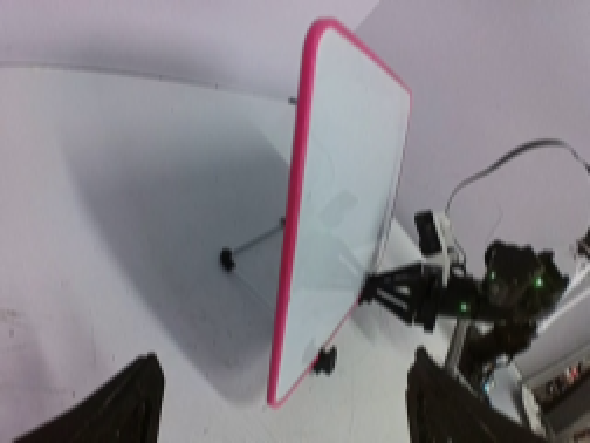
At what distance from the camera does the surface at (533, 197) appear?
That's 22.5 inches.

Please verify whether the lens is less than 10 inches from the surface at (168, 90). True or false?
False.

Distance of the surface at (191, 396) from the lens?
That's 8.6 inches.

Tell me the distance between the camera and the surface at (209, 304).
11.5 inches from the camera.

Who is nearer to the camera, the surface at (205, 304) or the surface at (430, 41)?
I'd say the surface at (205, 304).

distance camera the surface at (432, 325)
Maybe 13.6 inches.

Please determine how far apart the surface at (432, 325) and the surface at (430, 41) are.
Roughly 26.9 inches in a straight line.

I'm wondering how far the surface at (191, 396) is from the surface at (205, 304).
I get 3.6 inches.

